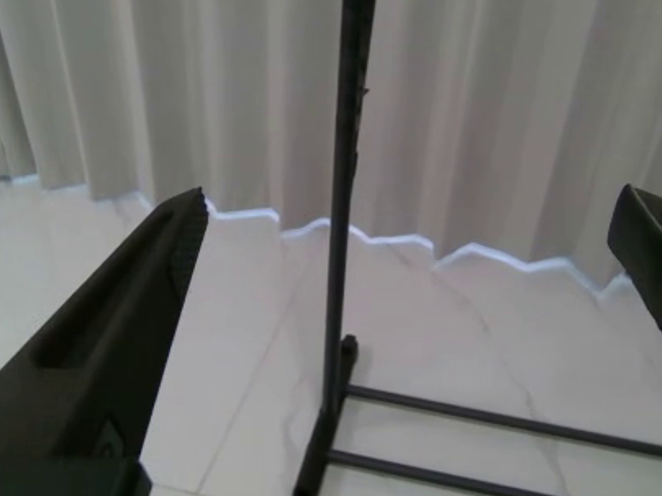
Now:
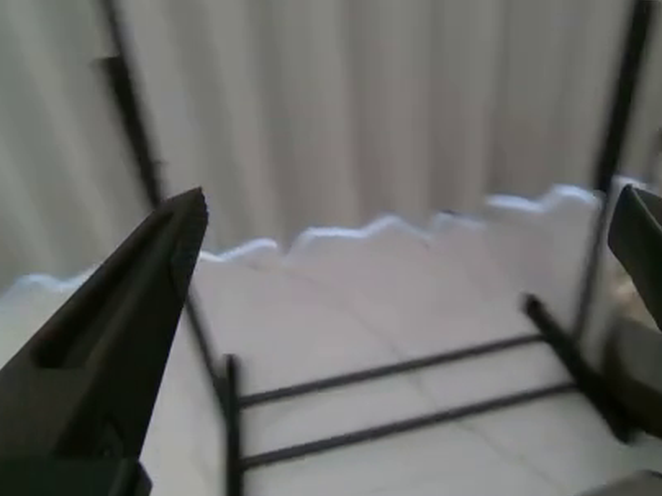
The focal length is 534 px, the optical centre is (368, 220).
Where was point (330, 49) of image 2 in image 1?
[565, 54]
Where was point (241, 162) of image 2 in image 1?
[428, 149]
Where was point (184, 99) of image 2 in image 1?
[395, 66]
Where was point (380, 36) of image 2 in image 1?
[629, 54]
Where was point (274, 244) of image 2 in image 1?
[430, 246]
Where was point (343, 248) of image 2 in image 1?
[501, 274]
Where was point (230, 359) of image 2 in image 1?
[349, 341]
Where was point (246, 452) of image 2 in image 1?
[336, 445]
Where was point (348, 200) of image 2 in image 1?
[524, 226]
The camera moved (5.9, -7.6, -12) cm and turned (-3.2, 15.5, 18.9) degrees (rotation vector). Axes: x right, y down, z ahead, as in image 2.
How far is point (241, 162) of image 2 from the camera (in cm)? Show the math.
Same point in image 1: (428, 149)
Lens distortion: small
Without the rotation = (428, 149) rotated by (3.2, -15.5, -18.9) degrees = (253, 126)
Disparity in y = 126 - 162 = -36 px
Pixels from centre = 126 - 220 = -94 px
Depth = (focal length · move down - pixels from centre · move ahead) / disparity = (534 · (-7.6) - (-94) · (-12)) / (-36) = (-4058.4 - 1128) / (-36) = -5186.4 / (-36) = 144.1 cm
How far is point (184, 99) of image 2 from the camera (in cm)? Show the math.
Same point in image 1: (395, 66)
Lens distortion: small
Without the rotation = (395, 66) rotated by (3.2, -15.5, -18.9) degrees = (190, 51)
Disparity in y = 51 - 99 = -48 px
Pixels from centre = 51 - 220 = -169 px
Depth = (focal length · move down - pixels from centre · move ahead) / disparity = (534 · (-7.6) - (-169) · (-12)) / (-48) = (-4058.4 - 2028) / (-48) = -6086.4 / (-48) = 126.8 cm
